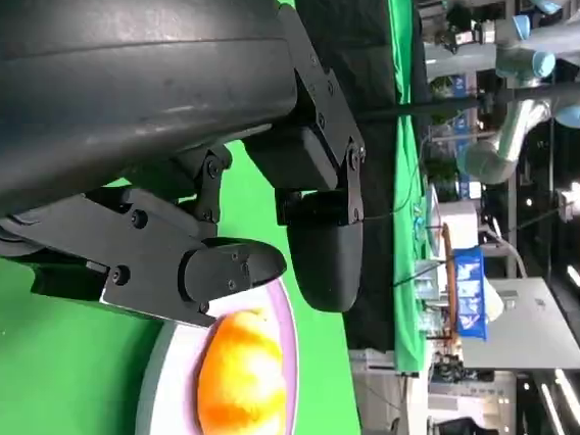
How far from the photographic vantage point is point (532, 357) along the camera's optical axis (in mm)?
1187

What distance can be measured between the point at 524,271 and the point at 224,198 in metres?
6.07

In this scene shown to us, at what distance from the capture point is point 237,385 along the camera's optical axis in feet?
0.81

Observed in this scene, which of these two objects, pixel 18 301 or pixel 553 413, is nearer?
pixel 18 301

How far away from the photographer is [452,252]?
1.07 metres

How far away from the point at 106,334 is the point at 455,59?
1.64m

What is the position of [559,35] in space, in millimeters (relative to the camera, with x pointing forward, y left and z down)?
(1396, -961, -655)

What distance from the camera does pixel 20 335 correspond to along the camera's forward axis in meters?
0.16

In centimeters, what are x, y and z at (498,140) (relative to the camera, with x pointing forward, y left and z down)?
(145.5, -77.1, -28.6)

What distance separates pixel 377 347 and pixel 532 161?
5365 millimetres

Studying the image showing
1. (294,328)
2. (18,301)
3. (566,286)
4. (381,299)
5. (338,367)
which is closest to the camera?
(18,301)

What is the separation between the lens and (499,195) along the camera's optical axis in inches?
217.05

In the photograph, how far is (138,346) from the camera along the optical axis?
0.22 meters

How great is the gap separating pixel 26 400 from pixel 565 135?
629.5cm

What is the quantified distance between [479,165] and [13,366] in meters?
1.62

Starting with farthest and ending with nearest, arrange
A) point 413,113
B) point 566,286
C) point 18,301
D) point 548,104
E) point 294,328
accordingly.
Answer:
point 566,286 → point 548,104 → point 413,113 → point 294,328 → point 18,301

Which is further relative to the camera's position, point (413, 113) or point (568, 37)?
point (568, 37)

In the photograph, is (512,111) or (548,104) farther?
(548,104)

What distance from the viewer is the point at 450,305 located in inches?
40.49

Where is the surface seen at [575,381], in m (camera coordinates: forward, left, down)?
(4.717, -3.493, 2.017)

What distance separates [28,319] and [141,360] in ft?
0.24

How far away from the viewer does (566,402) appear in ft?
15.19

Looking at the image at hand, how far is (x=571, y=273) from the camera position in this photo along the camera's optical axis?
206.65 inches
